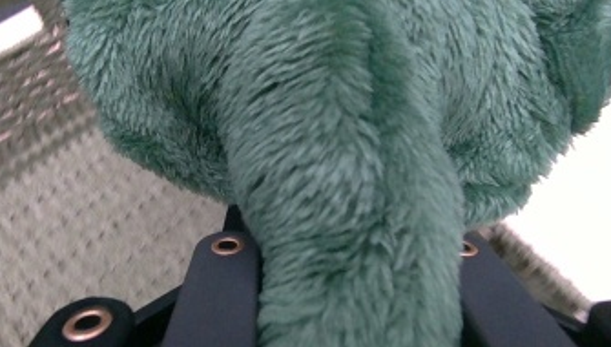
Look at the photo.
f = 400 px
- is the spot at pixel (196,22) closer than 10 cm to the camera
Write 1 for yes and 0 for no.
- 1
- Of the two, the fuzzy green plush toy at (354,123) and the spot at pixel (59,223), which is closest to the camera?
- the fuzzy green plush toy at (354,123)
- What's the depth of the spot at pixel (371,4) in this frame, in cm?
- 7.2 cm
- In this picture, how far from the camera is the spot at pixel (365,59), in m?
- 0.070 m
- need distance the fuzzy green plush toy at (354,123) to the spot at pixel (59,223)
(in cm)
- 27.7 cm
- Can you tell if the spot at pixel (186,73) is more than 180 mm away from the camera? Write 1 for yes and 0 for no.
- 0
